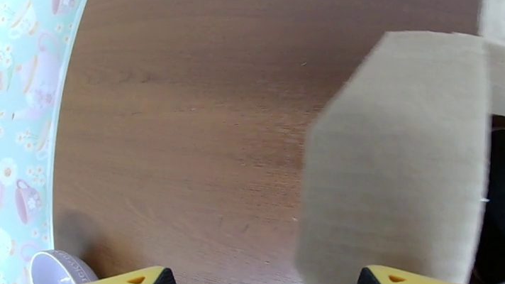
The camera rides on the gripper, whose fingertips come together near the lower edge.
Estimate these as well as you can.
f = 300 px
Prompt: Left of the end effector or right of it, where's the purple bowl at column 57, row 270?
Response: left

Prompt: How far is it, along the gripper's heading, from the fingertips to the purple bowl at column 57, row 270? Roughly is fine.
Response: 4 in

